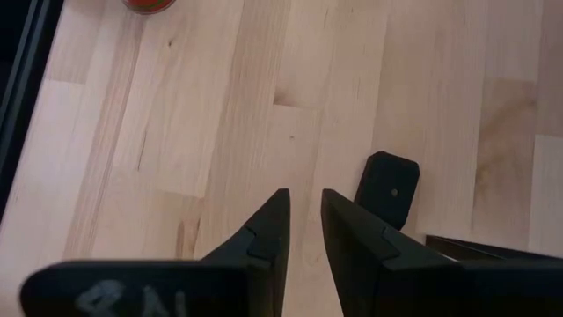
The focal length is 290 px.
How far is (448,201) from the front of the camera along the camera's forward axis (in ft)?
0.821

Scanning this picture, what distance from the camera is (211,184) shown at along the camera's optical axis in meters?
0.260

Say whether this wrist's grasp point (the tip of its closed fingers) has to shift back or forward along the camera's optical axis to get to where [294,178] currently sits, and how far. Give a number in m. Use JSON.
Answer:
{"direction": "forward", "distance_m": 0.148}

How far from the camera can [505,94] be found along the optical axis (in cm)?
26.0

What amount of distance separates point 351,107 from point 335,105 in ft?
0.049

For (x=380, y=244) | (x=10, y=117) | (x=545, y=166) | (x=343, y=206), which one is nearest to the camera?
(x=380, y=244)

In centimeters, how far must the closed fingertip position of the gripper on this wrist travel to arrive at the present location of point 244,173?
15.7

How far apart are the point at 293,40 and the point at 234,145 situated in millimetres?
117

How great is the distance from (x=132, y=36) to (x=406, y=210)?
0.306 meters

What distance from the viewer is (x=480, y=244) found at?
240mm

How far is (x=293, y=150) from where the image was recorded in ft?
0.855

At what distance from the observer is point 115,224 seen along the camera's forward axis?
259 millimetres

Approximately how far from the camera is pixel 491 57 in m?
0.264

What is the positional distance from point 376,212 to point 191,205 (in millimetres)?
162

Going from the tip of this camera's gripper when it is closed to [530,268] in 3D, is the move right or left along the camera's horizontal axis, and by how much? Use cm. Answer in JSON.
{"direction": "right", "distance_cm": 1.9}

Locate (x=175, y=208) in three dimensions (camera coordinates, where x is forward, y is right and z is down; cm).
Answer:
(25.8, -9.6, 4.6)

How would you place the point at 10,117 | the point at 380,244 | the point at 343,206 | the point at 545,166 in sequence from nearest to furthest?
the point at 380,244 < the point at 343,206 < the point at 545,166 < the point at 10,117

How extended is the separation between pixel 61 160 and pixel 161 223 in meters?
0.118

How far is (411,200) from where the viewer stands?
0.226 meters

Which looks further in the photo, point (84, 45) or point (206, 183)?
point (84, 45)

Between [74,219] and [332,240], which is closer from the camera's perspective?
[332,240]

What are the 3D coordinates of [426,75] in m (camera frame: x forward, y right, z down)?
(0.264, 0.138, -0.078)

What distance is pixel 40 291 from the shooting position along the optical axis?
32 mm

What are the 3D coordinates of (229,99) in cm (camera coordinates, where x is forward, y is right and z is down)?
(26.9, -4.9, -5.7)

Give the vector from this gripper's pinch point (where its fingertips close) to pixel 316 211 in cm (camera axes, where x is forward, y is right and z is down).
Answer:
(14.4, 2.2, 2.9)

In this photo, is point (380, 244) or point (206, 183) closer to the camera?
point (380, 244)

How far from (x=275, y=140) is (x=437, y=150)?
0.148 meters
